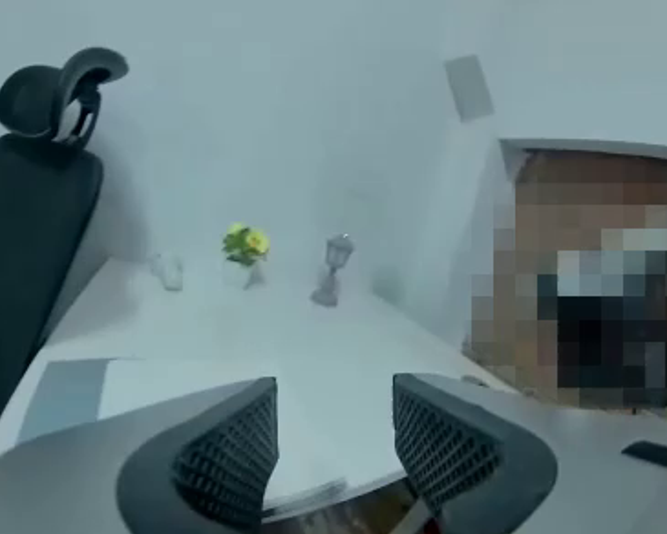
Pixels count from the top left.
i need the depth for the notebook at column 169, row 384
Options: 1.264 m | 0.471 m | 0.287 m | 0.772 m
0.287 m
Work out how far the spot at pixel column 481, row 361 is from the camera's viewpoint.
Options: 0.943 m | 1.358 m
0.943 m
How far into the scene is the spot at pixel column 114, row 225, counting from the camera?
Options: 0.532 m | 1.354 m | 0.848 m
0.532 m
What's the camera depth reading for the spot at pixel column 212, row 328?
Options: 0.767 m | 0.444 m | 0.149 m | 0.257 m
0.444 m
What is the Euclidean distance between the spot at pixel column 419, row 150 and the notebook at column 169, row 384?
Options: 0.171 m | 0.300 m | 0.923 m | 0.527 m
0.923 m
